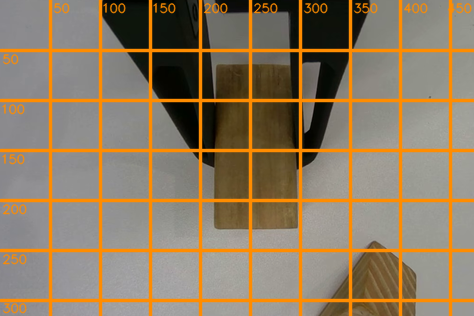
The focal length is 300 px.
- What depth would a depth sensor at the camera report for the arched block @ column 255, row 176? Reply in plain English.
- Close to 10.5 cm.
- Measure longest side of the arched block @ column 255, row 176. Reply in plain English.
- Roughly 5.9 cm at its longest.
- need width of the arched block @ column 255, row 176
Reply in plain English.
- Probably around 2.8 cm.
